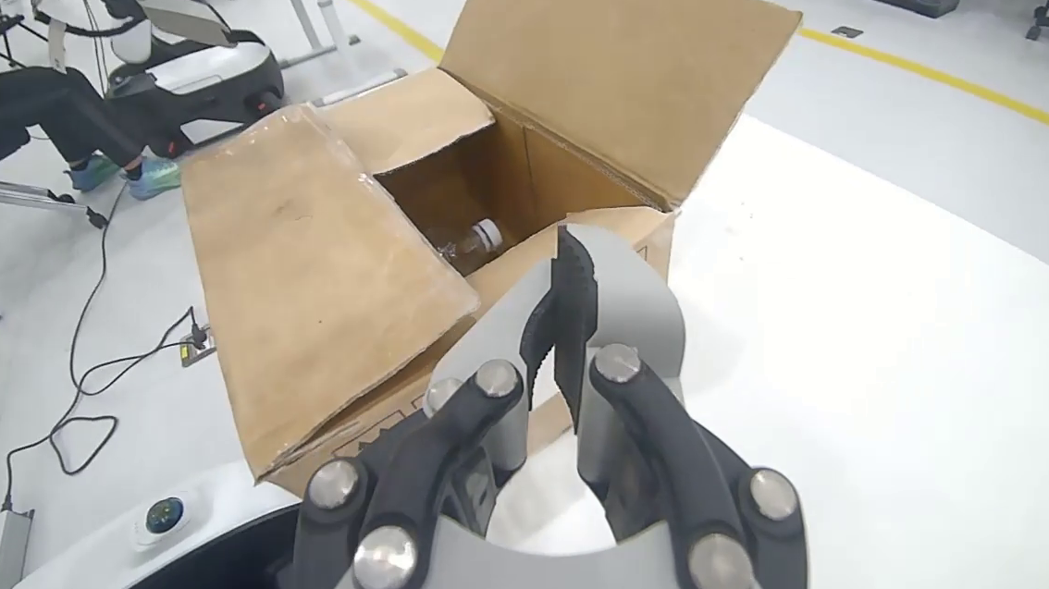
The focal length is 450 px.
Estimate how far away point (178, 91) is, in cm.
158.3
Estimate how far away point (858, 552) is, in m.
0.268
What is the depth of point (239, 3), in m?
3.001
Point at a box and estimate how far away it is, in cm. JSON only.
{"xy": [557, 106], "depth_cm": 33.9}
